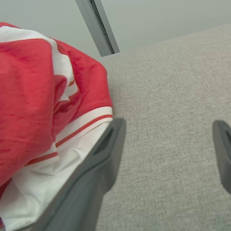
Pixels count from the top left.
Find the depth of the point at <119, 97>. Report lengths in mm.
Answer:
It's 279 mm away.
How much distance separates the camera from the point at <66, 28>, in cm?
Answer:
Approximately 69.9 cm.
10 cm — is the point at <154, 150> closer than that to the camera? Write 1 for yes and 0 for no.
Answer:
0
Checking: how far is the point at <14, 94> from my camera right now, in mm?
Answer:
Depth: 177 mm.
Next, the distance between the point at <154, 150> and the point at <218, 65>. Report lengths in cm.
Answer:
Approximately 15.1 cm.
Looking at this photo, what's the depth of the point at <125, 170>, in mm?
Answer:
About 191 mm from the camera.
